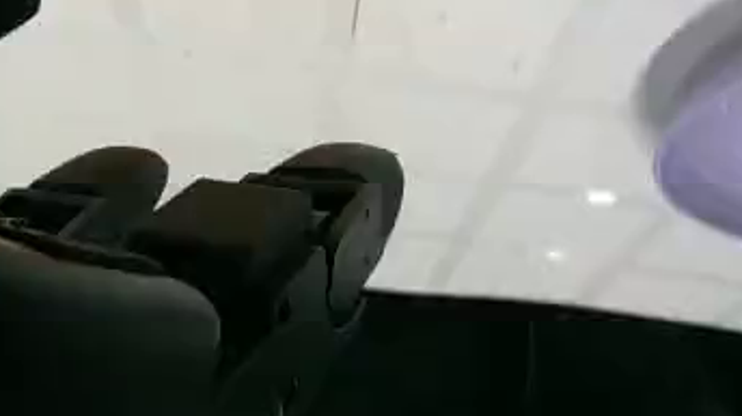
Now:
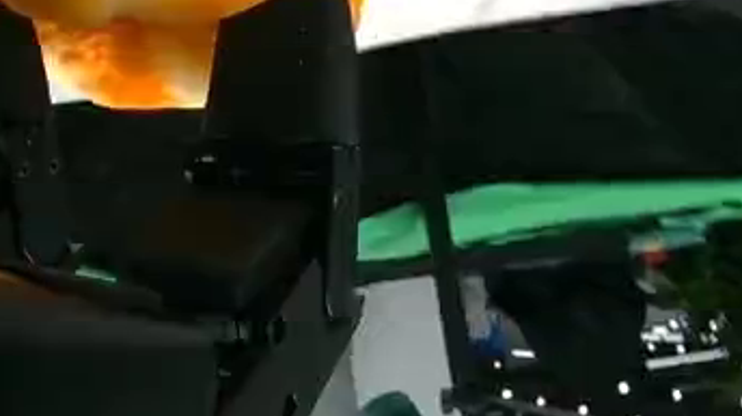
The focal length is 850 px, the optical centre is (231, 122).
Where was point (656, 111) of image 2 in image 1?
out of view
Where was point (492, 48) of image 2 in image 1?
[603, 346]
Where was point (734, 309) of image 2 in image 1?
out of view
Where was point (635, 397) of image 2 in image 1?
out of view
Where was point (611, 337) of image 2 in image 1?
out of view
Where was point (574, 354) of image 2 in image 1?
out of view
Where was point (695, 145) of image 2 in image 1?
out of view
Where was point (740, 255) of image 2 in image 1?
out of view
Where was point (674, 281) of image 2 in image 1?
out of view
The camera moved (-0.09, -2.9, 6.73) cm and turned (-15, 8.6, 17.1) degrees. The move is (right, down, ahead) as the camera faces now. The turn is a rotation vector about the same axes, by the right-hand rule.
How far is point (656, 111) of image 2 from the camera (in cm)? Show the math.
In image 1: out of view, so can't triangulate
Estimated depth ≈ 82.6 cm
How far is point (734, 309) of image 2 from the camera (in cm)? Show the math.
In image 1: out of view, so can't triangulate
Estimated depth ≈ 376.8 cm
